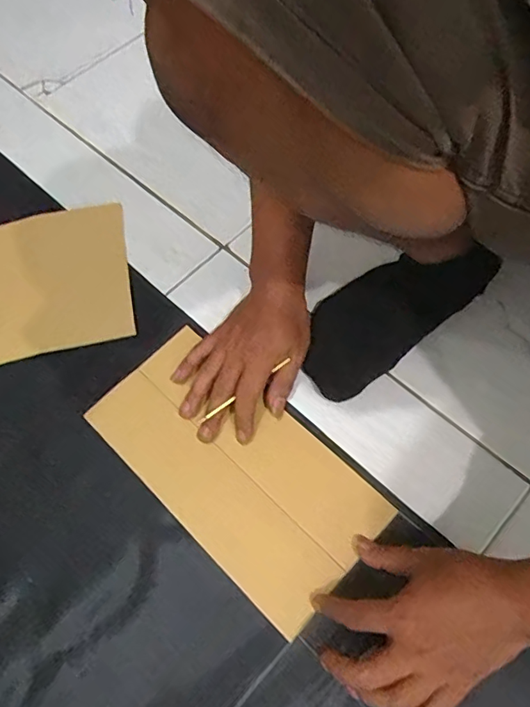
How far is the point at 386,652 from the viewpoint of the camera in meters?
0.351

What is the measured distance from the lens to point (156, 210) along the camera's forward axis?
0.608m

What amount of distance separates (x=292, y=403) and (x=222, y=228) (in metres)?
0.250

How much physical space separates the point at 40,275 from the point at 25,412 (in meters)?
0.175

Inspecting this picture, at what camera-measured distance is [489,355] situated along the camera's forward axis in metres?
0.502

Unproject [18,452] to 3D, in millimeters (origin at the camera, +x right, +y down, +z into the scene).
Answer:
(-240, 96, 492)

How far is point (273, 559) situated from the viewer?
438 millimetres

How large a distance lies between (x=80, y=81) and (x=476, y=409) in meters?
0.706

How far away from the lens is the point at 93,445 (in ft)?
1.645

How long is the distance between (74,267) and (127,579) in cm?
35.1

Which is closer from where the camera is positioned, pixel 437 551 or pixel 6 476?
pixel 437 551

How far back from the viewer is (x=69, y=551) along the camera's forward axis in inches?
18.29

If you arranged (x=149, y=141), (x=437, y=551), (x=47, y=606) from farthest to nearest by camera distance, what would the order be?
1. (x=149, y=141)
2. (x=47, y=606)
3. (x=437, y=551)

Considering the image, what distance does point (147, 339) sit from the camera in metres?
0.545

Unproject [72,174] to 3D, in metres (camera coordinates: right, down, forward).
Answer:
(-0.280, -0.259, 0.734)

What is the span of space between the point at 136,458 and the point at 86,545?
0.297ft

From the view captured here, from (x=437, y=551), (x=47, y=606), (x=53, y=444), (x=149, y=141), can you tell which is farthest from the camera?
(x=149, y=141)

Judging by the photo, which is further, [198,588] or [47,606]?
[198,588]

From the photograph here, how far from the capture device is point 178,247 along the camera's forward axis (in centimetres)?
58.9

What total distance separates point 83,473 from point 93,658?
163 mm

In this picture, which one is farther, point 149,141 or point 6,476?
point 149,141

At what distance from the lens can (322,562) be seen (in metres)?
0.432

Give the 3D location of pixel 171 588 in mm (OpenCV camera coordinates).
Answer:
(-92, 231, 499)
